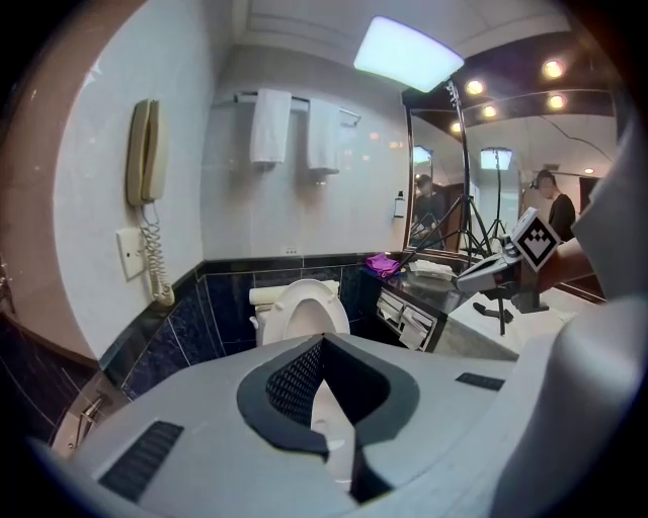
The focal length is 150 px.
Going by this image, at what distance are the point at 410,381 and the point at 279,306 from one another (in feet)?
1.791

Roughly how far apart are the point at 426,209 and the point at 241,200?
1153 millimetres

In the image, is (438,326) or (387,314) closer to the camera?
(438,326)

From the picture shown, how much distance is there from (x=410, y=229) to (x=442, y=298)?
55.9cm

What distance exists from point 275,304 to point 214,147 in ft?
2.287

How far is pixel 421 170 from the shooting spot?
0.867 m

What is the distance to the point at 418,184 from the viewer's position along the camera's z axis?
88.3 centimetres

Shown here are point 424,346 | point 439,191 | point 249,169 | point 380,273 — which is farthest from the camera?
point 439,191

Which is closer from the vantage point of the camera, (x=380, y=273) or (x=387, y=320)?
(x=387, y=320)

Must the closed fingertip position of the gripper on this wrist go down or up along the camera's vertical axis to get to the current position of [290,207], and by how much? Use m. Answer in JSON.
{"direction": "up", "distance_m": 0.276}

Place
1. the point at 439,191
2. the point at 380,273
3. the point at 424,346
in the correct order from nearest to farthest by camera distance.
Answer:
1. the point at 424,346
2. the point at 380,273
3. the point at 439,191

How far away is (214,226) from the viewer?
1.865 feet

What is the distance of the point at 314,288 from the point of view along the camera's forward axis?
0.591m

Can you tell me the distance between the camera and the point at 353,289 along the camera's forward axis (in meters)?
0.905

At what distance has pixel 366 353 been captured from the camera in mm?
69

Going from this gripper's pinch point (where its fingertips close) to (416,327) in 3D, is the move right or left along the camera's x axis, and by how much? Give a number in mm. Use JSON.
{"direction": "right", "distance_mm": 384}

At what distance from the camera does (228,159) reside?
521 millimetres

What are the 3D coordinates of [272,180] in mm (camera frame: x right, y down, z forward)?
(-204, -333, 609)

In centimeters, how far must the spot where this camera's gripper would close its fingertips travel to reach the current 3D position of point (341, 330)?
59.2

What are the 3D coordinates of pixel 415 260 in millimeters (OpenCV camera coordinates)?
(641, 22, 929)

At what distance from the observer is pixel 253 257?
66.0 centimetres

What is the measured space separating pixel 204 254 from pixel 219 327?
387 mm

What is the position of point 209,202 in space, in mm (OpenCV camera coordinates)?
(-461, -227, 538)

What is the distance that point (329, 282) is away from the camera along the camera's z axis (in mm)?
769

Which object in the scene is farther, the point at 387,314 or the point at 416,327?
the point at 387,314

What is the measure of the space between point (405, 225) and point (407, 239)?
0.096 metres

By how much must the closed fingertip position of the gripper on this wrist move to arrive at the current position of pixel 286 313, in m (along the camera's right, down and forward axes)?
(-0.131, 0.151, 0.423)
